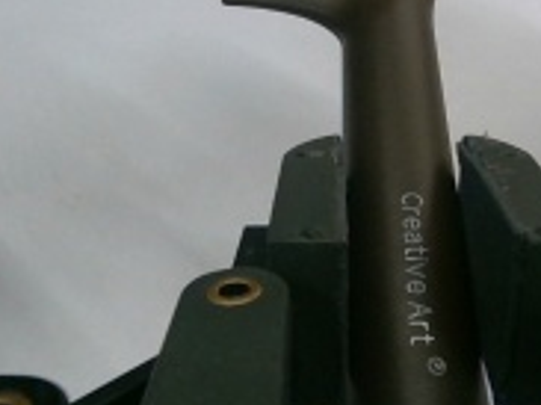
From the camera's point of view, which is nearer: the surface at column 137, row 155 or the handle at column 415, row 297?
handle at column 415, row 297
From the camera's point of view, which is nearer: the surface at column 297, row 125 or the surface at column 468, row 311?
surface at column 468, row 311
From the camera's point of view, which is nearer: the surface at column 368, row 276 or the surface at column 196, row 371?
surface at column 196, row 371
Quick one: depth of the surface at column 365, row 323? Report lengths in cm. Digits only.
8.4
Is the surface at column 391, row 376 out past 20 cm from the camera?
No.
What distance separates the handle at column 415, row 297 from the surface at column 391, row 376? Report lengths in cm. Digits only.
1.2
